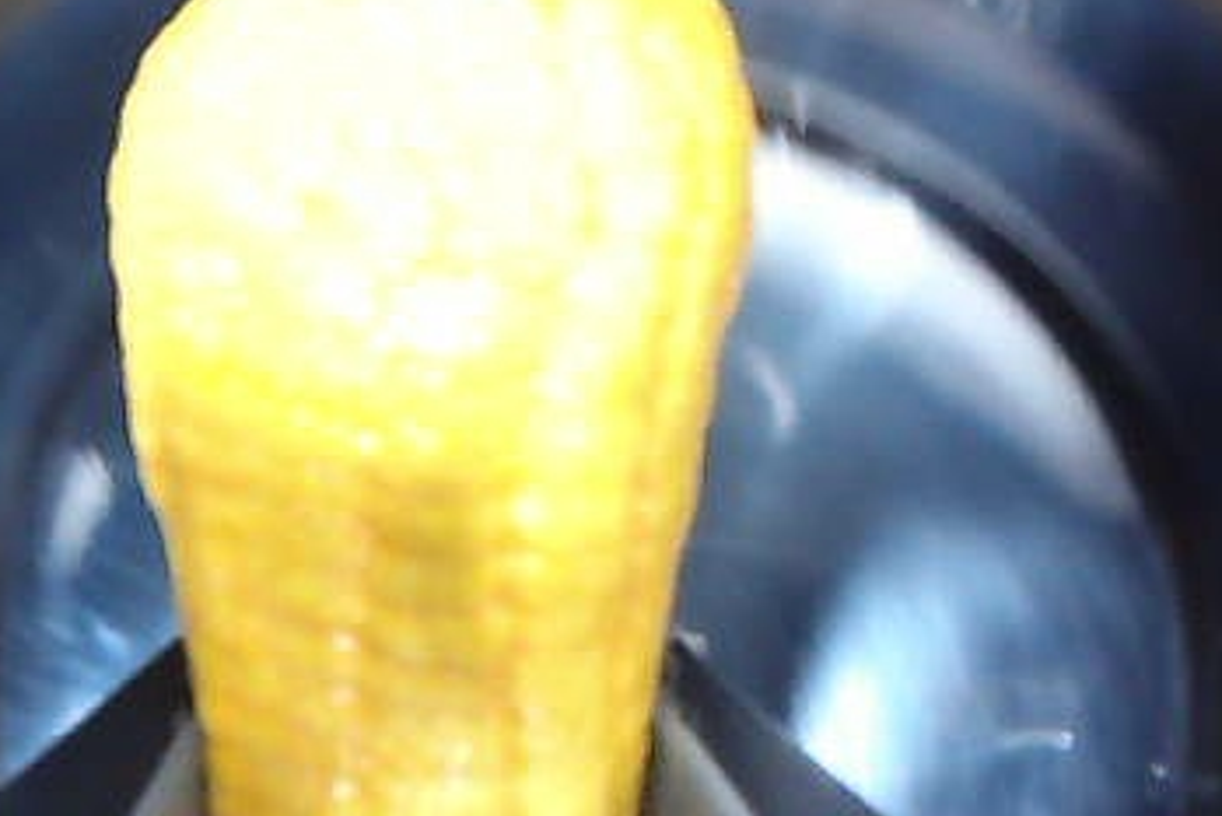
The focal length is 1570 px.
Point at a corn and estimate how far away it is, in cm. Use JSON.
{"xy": [428, 187], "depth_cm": 8.9}
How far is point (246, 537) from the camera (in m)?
0.098
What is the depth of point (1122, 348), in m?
0.183
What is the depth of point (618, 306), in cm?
9.3
